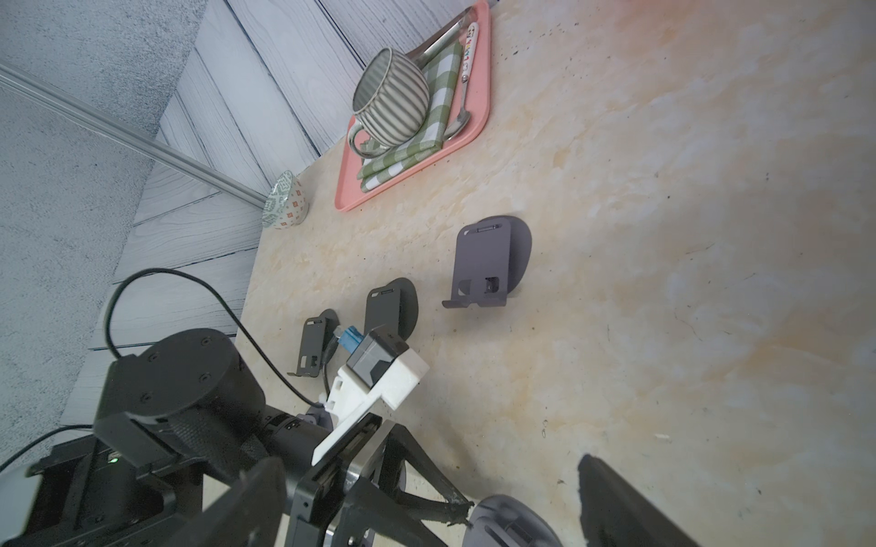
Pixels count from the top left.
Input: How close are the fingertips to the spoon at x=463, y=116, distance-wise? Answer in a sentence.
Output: The distance from the fingertips to the spoon at x=463, y=116 is 37.0 cm.
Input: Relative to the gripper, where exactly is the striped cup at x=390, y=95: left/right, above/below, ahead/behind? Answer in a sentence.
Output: In the end effector's own frame, reaching the striped cup at x=390, y=95 takes a move of 5.4 cm to the left, 11.9 cm up and 37.0 cm forward.
